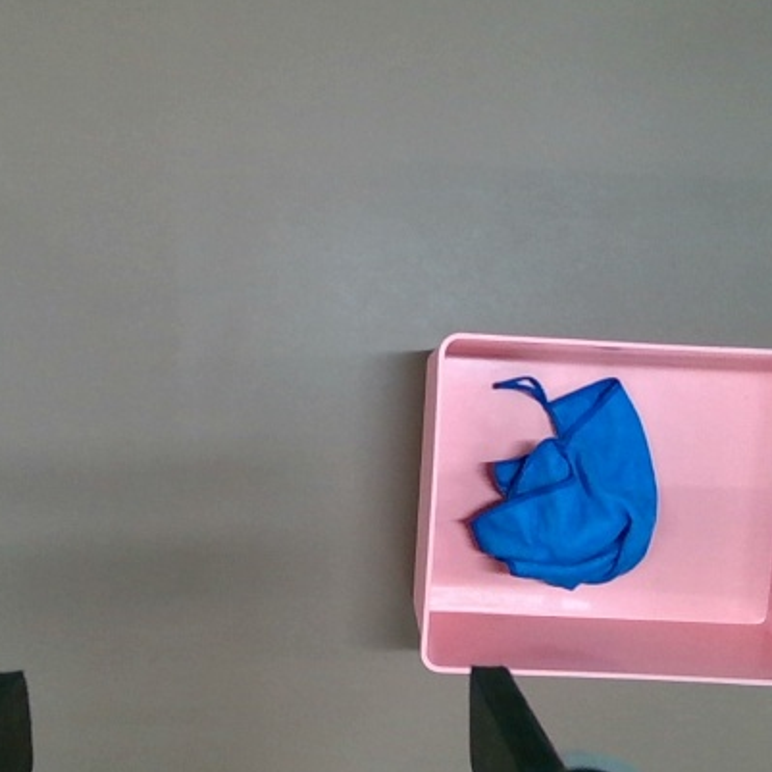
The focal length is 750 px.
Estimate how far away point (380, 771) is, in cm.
64.8
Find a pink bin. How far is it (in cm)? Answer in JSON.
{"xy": [753, 586], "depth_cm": 63.0}
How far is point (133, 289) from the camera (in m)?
0.62
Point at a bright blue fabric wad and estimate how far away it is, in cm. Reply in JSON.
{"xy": [570, 524], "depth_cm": 58.0}
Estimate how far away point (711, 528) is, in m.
0.63
